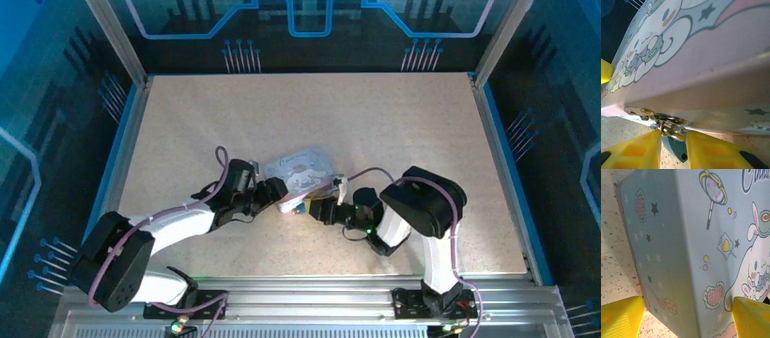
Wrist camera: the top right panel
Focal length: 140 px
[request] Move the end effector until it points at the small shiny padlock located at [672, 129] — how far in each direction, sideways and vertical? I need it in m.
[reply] 0.001 m to the left, 0.010 m up.
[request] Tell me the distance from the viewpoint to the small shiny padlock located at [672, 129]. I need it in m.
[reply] About 0.086 m.
